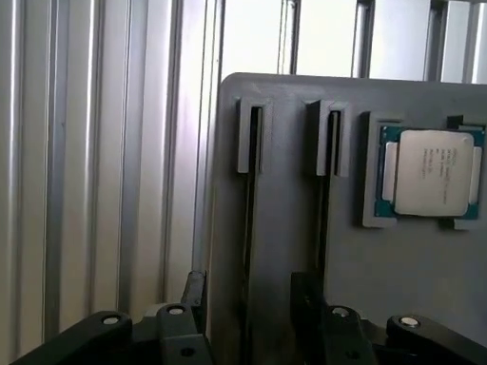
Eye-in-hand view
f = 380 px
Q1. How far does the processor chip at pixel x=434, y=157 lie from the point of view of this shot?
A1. I'd say 18.1 cm.

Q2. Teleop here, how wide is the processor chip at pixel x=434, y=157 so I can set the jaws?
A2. Roughly 3.8 cm.

